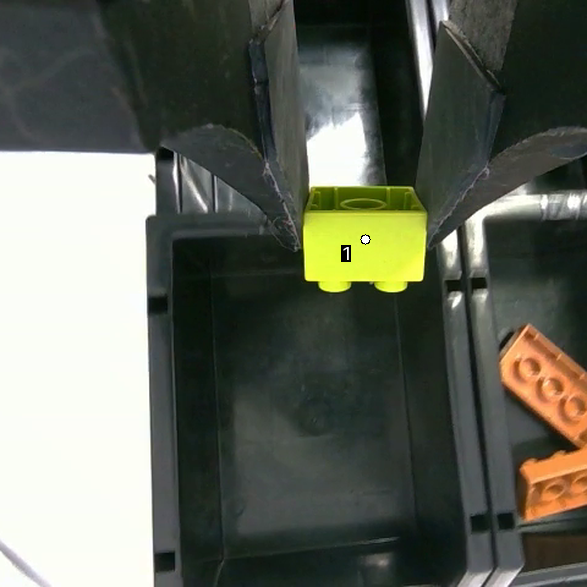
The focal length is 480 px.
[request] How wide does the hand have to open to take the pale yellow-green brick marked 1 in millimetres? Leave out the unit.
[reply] 31
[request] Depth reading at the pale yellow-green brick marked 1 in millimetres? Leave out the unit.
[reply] 118
